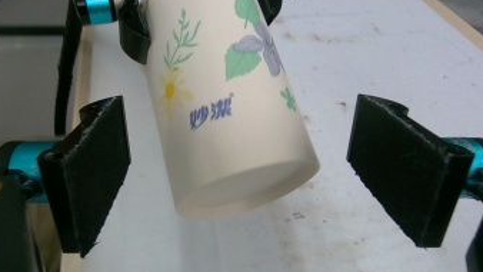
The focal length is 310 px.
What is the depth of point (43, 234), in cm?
32.4
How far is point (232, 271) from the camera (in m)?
0.214
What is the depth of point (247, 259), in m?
0.220
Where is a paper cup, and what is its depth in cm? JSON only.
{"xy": [240, 156], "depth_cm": 9.0}
